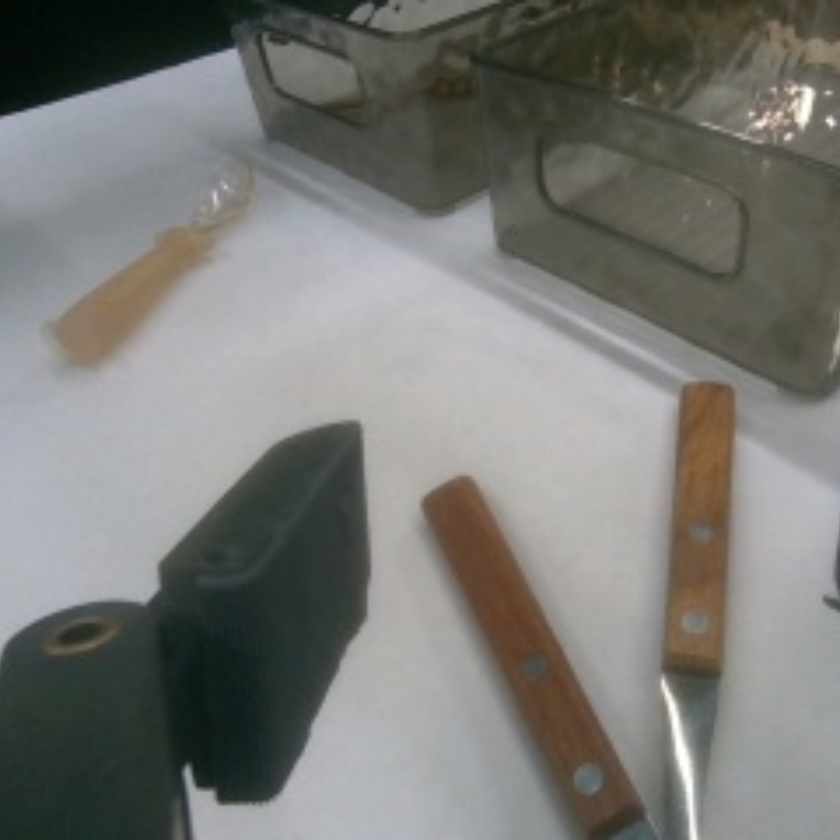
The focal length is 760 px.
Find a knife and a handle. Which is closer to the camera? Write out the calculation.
Knife: pixel (582, 764), depth ≈ 15.2 cm
Handle: pixel (708, 400), depth ≈ 22.7 cm
Compare the depths: 15.2 < 22.7
Closer: knife
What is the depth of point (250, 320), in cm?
29.0
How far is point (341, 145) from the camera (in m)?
0.357
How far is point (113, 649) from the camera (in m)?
0.062
